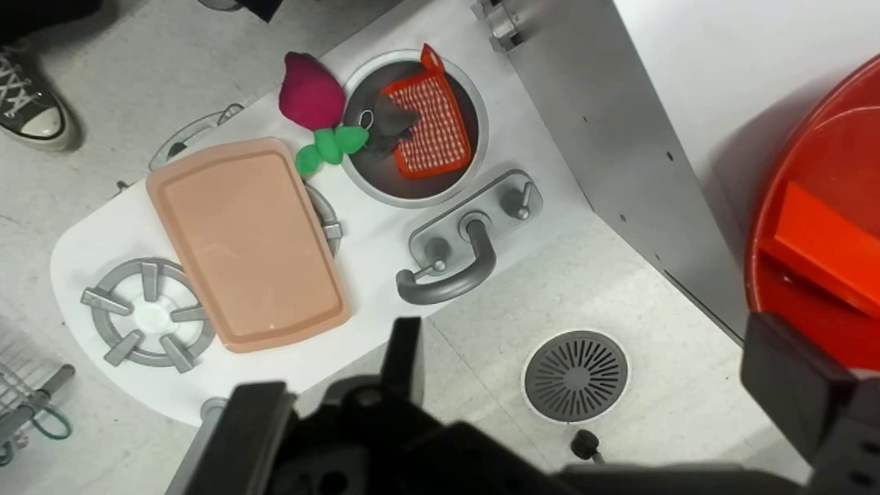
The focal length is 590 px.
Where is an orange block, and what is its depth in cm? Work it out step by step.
Position in the image: (842, 255)
Endpoints: (821, 287), (860, 228)
Size in pixels = sqrt((860 - 821)**2 + (287 - 228)**2) = 71 px
True size ~ 3.3 cm
Depth = focal length * true size / size in pixels = 590 * 3.3 / 71 = 27.4 cm
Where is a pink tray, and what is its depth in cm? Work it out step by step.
Position in the image: (247, 243)
Endpoints: (209, 148), (288, 343)
Size in pixels = sqrt((288 - 209)**2 + (343 - 148)**2) = 210 px
True size ~ 22.5 cm
Depth = focal length * true size / size in pixels = 590 * 22.5 / 210 = 63.2 cm
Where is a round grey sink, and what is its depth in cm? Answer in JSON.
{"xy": [380, 172], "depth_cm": 65.3}
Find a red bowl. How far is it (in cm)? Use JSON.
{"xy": [866, 155], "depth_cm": 26.9}
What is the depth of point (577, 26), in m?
0.307
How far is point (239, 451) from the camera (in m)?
0.098
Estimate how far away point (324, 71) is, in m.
0.590
